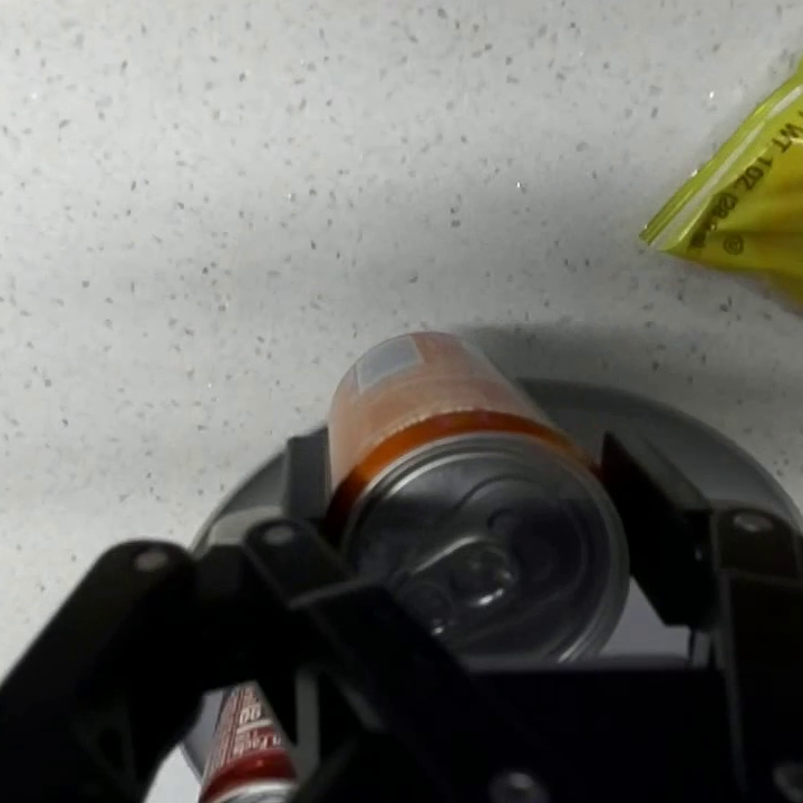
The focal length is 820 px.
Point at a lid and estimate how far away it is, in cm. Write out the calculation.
Position in the image: (484, 525)
Endpoints: (400, 460), (609, 634)
Size in the image = sqrt((609 - 400)^2 + (634 - 460)^2) = 272 px
Actual size: about 5.3 cm
Distance from the camera = focal length * actual size / size in the image = 820 * 5.3 / 272 = 16.0 cm
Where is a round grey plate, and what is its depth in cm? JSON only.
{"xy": [593, 410], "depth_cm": 29.3}
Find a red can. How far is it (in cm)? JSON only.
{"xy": [247, 765], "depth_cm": 24.0}
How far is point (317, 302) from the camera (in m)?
0.28
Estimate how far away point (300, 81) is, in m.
0.26
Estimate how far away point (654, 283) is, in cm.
28.0
